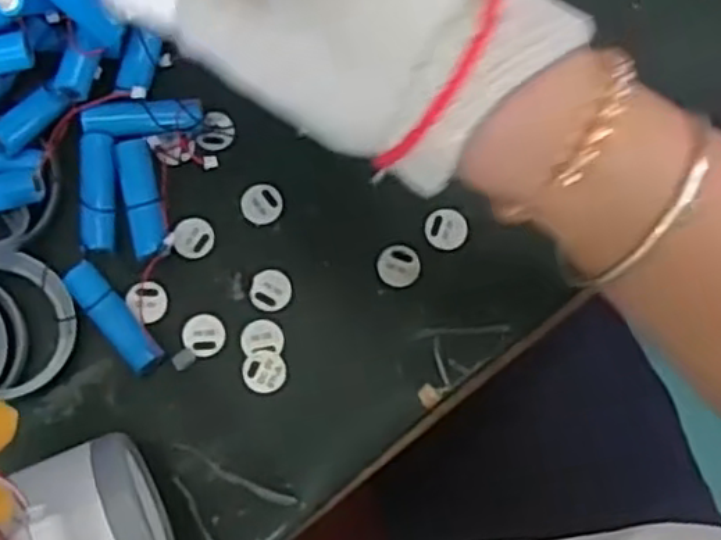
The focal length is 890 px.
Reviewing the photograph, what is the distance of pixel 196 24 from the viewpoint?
26.8 cm

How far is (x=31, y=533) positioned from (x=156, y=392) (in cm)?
10.0

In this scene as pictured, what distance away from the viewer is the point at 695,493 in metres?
0.410

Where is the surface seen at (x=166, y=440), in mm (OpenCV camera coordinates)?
(-75, 66, 339)

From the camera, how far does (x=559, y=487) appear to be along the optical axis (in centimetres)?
44.1

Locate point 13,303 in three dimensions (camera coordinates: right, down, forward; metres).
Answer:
(-0.136, 0.013, 0.339)

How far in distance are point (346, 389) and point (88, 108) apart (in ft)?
0.499

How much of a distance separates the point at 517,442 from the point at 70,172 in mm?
252

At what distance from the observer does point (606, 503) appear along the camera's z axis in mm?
431

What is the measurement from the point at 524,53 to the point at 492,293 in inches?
5.11

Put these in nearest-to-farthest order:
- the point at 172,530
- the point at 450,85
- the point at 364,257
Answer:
1. the point at 450,85
2. the point at 172,530
3. the point at 364,257

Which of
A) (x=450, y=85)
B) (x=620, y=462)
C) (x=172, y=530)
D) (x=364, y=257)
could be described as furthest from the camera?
(x=620, y=462)

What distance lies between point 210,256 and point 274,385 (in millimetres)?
58

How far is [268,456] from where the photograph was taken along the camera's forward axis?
1.107 ft

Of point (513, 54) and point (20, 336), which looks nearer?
point (513, 54)

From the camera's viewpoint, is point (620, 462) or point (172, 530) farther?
point (620, 462)

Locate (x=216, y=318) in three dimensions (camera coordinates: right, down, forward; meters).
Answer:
(-0.057, 0.019, 0.348)

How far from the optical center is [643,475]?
42.5 centimetres

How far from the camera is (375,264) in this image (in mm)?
358

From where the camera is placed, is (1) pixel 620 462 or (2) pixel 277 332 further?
(1) pixel 620 462

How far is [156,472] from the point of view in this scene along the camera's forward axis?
336 mm

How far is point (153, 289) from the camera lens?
34.8cm

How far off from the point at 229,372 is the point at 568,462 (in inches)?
7.38
